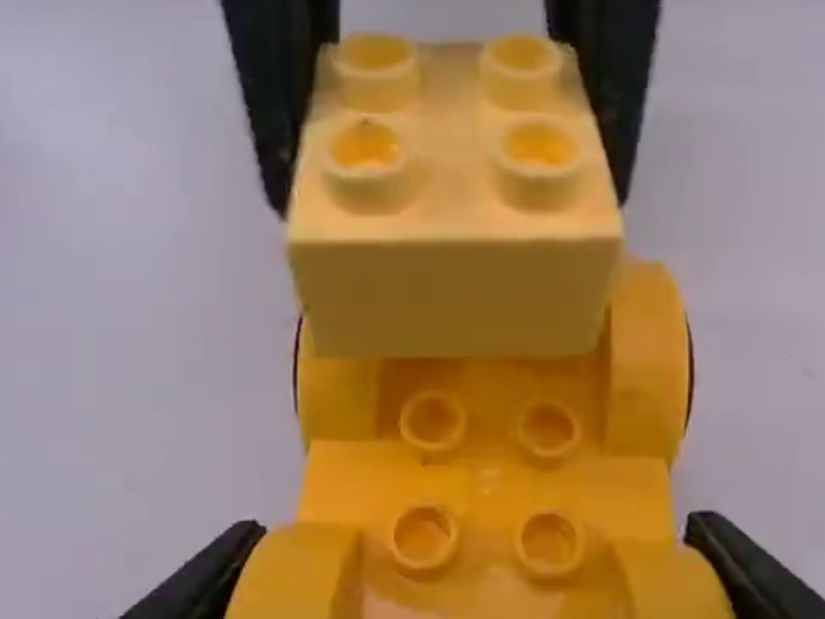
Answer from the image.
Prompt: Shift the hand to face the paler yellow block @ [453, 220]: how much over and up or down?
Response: 0.3 centimeters left / 5.3 centimeters up

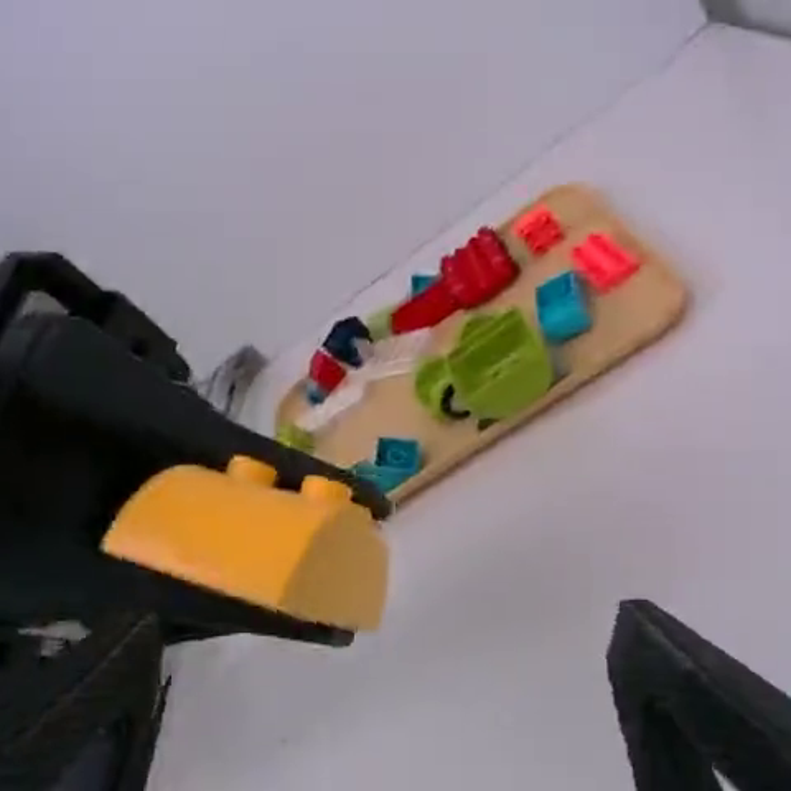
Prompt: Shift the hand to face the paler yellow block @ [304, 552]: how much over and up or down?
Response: 1.3 centimeters left / 1.1 centimeters up

